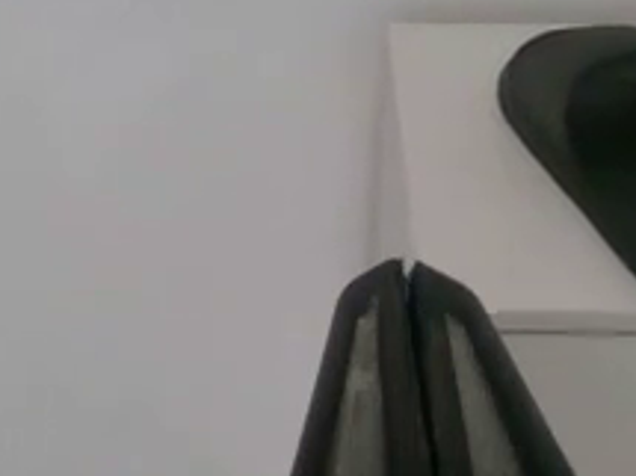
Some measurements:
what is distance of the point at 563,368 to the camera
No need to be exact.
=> 29 cm, roughly.
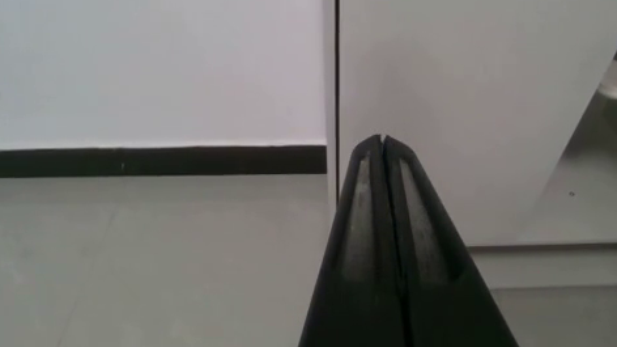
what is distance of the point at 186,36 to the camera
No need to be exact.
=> 53 cm, roughly.
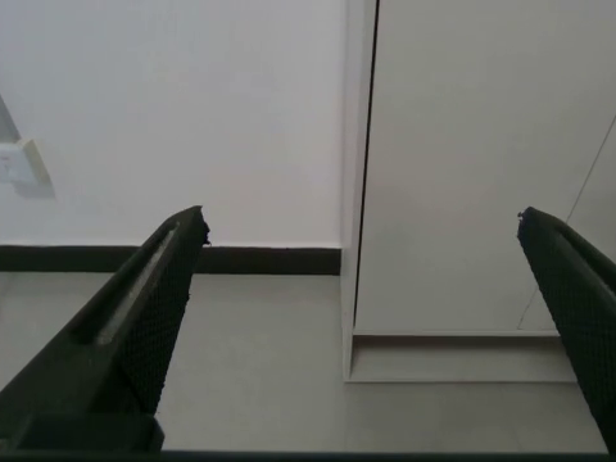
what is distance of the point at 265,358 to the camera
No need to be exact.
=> 60 cm, roughly.
